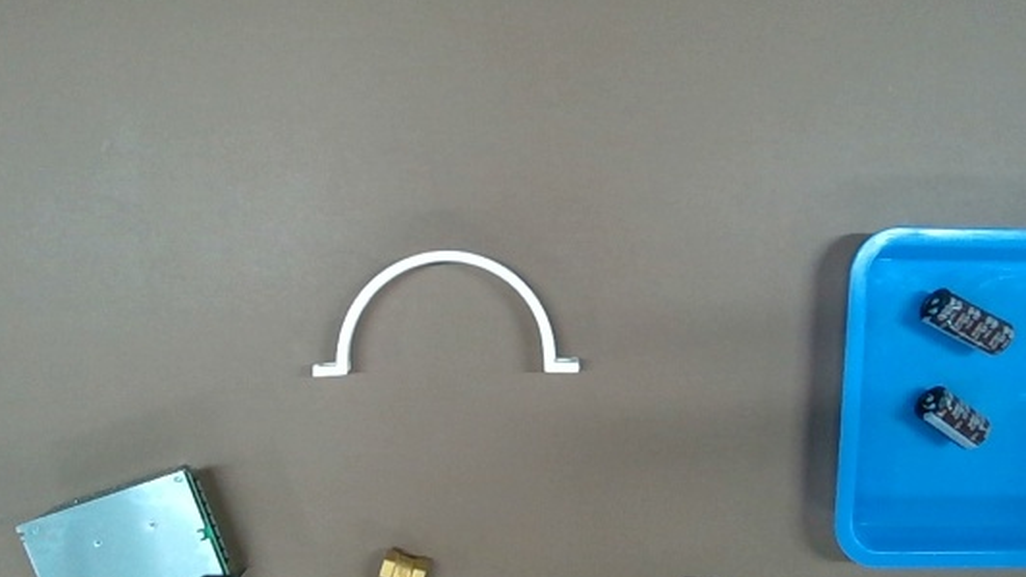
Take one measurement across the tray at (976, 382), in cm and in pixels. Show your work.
Physical size ≈ 26.1 cm
Opposite edges: (976, 230), (976, 566)
Apparent size = 566 - 230 = 336 px
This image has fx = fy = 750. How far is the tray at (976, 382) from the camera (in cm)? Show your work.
Distance from the camera = focal length × physical size / apparent size = 750 × 26.1 / 336 = 58.3 cm
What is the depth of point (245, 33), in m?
0.549
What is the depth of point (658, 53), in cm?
56.3
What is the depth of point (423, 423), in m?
0.583
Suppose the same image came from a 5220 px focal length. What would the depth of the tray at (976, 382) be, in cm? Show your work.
Distance from the camera = focal length × physical size / apparent size = 5220 × 26.1 / 336 = 405.5 cm
